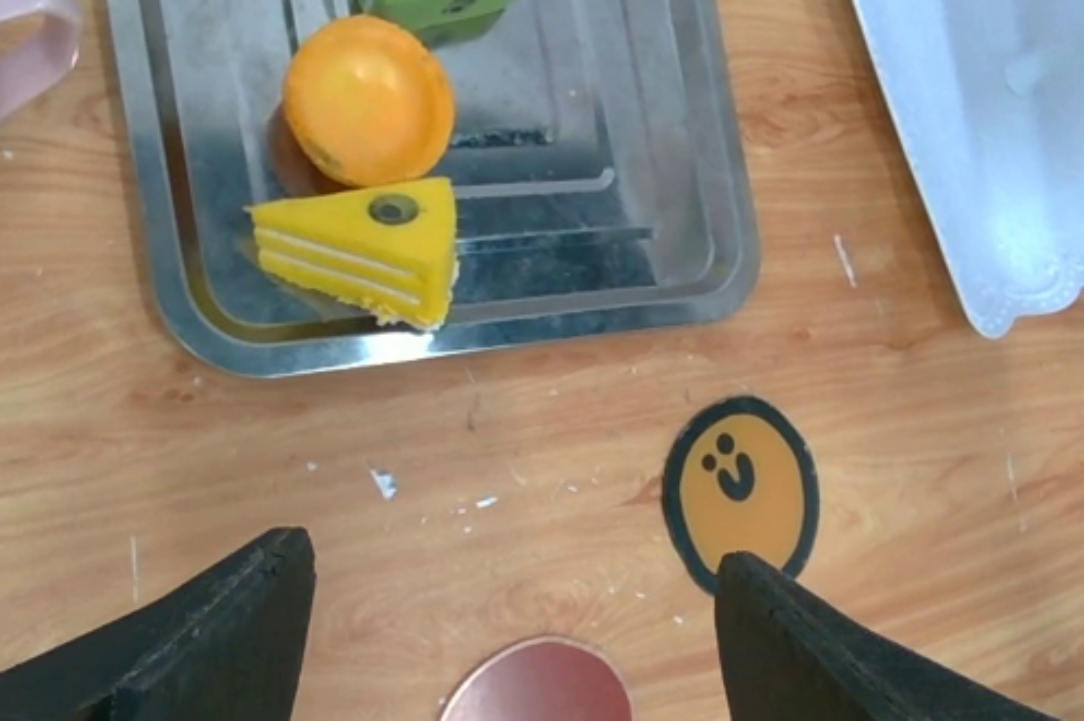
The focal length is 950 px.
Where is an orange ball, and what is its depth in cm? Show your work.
Location: (368, 97)
Edges: (305, 41), (432, 168)
Size in pixels = √((432 − 305)² + (168 − 41)²) = 180 px
Actual size ≈ 6.2 cm
Depth = focal length × actual size / size in pixels = 950 × 6.2 / 180 = 32.7 cm
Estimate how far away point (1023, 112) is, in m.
0.51
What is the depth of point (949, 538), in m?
0.47
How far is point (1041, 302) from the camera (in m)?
0.48
